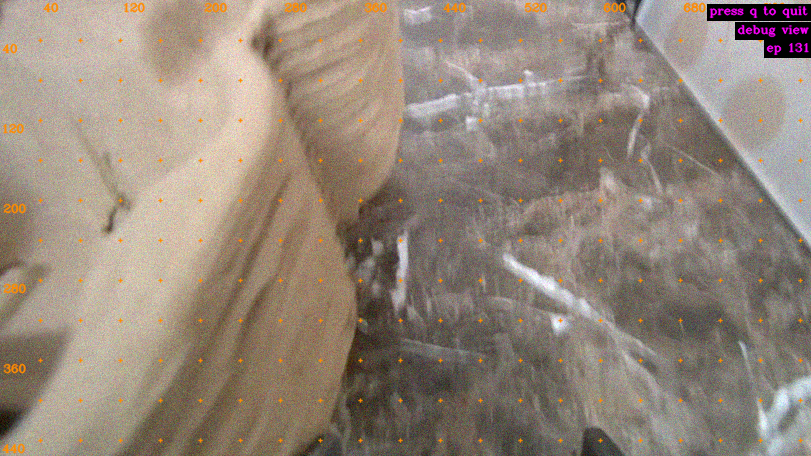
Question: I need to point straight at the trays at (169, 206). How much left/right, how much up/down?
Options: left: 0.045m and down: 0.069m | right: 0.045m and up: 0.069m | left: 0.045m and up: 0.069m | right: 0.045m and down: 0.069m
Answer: left: 0.045m and up: 0.069m

